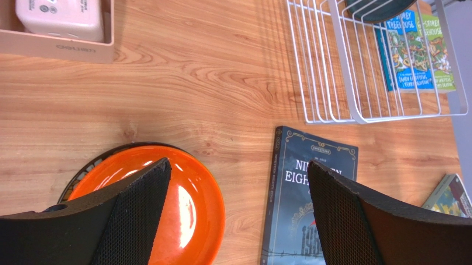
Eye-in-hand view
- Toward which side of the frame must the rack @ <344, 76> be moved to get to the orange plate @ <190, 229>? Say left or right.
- Left.
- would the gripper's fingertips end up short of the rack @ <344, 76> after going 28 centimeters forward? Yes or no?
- No.
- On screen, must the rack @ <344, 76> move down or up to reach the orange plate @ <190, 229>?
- Down.
